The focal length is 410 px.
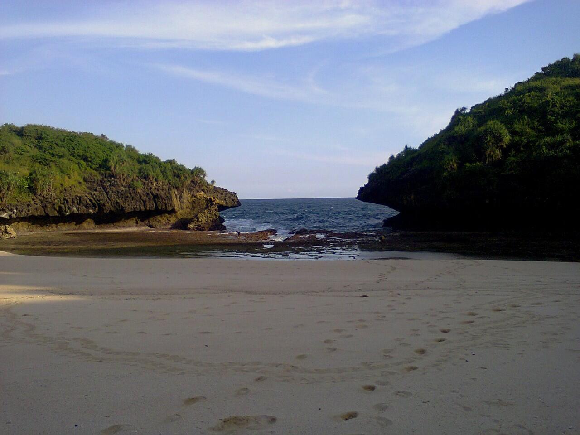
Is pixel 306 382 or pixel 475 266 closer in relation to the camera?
pixel 306 382

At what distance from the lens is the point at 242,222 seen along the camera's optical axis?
141 ft

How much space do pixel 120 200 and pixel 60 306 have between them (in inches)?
1046

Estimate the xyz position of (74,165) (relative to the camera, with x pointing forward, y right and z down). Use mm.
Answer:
(32750, -17335, -4211)

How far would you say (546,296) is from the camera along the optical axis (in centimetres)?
744

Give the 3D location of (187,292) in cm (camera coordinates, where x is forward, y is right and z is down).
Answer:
(845, -212, 155)

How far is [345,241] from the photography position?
2270 cm

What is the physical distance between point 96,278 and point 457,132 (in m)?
25.6

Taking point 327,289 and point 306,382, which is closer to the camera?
point 306,382

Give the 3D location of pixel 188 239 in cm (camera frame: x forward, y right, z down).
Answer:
(2517, -629, 133)

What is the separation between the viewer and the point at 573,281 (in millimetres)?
9039

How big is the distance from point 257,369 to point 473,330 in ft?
9.80

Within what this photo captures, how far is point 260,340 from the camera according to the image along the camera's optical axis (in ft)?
16.1

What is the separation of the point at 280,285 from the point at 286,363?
507 centimetres

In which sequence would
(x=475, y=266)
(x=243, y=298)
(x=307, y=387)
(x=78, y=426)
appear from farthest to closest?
(x=475, y=266) > (x=243, y=298) > (x=307, y=387) > (x=78, y=426)

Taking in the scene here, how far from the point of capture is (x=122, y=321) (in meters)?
5.79

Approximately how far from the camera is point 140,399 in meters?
3.36

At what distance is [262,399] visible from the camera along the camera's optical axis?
11.0 ft

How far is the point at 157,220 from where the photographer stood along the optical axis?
35062 millimetres

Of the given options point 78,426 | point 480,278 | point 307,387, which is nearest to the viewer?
point 78,426

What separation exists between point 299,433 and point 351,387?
843 mm

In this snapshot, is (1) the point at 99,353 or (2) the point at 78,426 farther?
(1) the point at 99,353

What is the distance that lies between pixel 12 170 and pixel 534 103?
36.1 m
